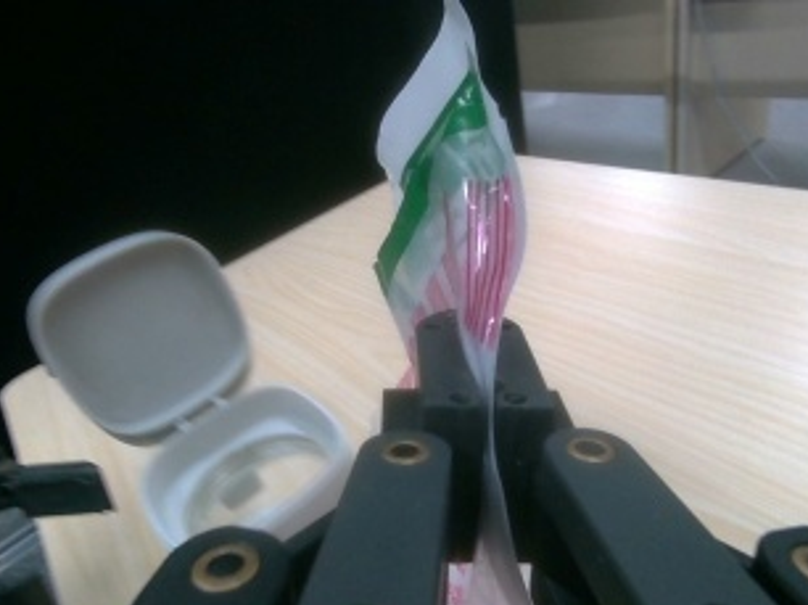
> If a function returns true when its first argument is nearer the camera, does `check(the lid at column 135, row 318, the green strip)` return true?
A: yes
B: no
B
> From the viewpoint of someone facing the lens, which side is the lid on when compared to the green strip, left or right?
A: right
B: left
A
> Would it be a mistake to say the lid is farther from the camera than the green strip?
A: no
B: yes
A
> Should a gripper that must stay clear of the green strip avoid moving right from the lid, as seen by the camera?
A: no
B: yes
B
